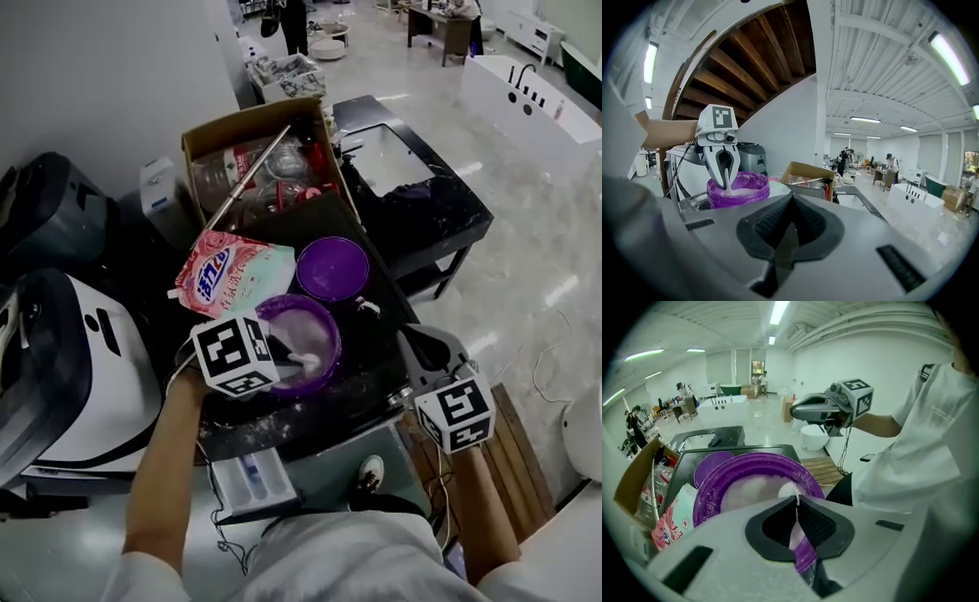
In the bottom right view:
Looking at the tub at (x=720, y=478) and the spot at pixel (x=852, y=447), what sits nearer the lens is the tub at (x=720, y=478).
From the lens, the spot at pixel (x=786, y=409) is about 2.46 m away.
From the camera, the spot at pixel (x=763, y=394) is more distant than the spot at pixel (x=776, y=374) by 0.58 m.
